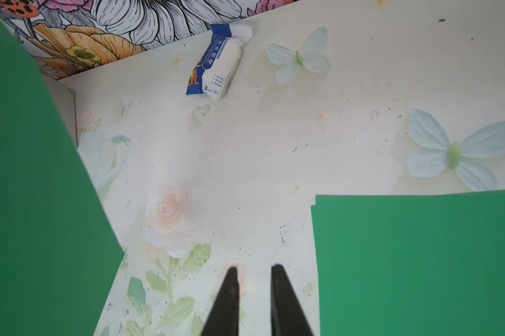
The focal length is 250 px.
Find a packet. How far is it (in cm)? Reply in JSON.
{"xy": [215, 69], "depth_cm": 40.9}
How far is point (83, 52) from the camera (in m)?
0.552
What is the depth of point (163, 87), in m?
0.490
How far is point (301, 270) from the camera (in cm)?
30.9
